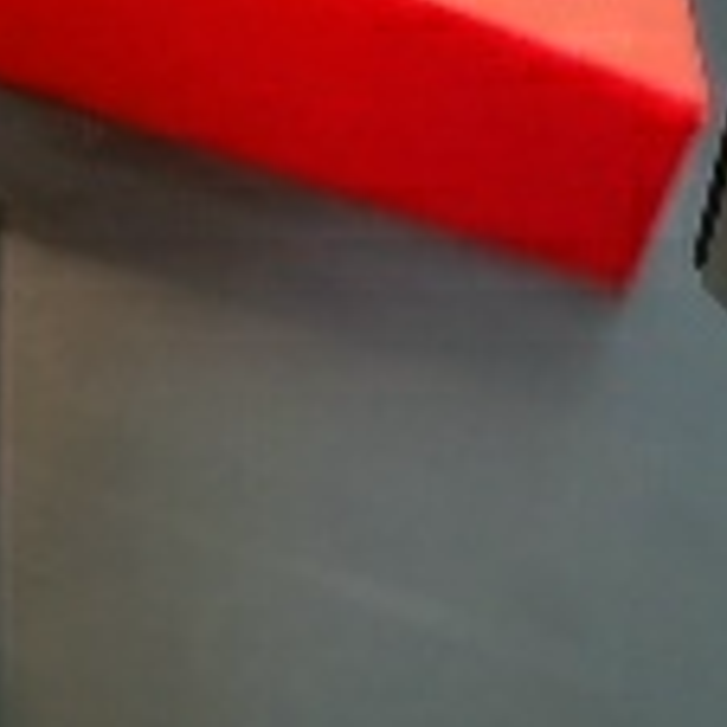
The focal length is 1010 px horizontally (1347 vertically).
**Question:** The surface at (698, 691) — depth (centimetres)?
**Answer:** The depth is 21.4 cm.

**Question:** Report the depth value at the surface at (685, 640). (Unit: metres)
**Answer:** Estimated at 0.219 m.

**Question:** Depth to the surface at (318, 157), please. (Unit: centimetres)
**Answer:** It's about 25.4 cm away.

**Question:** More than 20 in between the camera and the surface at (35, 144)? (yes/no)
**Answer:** no

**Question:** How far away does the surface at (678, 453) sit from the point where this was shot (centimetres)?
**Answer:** Estimated at 24.7 cm.

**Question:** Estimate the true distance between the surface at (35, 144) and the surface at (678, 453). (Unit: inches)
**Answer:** Estimated: 6.5 in.

